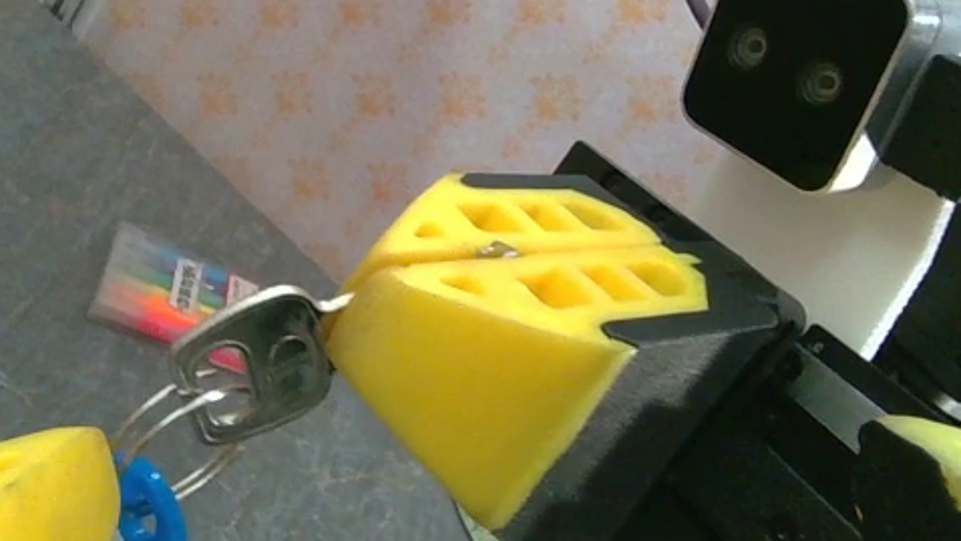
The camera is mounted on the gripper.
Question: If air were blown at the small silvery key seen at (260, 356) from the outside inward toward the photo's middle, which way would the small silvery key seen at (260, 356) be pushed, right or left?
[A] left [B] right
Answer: [B] right

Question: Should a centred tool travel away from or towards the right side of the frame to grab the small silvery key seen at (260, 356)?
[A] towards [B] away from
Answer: [B] away from

